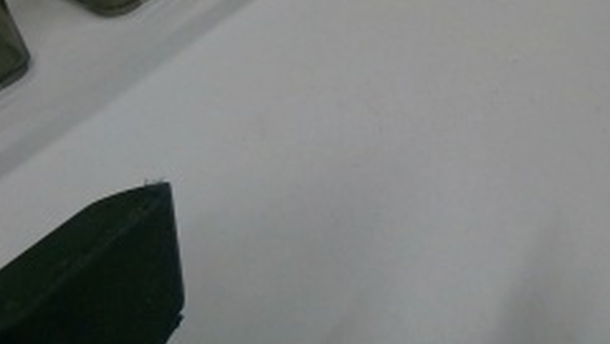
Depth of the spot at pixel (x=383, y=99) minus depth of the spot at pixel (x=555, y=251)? 3.9 centimetres
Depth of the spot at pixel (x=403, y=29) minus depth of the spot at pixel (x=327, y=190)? 4.9 centimetres
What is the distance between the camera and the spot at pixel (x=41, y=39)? 21.1 centimetres
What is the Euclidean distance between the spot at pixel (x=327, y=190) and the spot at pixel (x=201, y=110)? 5.3 centimetres
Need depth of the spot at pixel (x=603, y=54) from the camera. 20.7 centimetres
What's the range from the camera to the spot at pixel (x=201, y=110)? 18.8 centimetres
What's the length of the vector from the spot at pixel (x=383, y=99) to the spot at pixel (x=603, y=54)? 9.7 centimetres
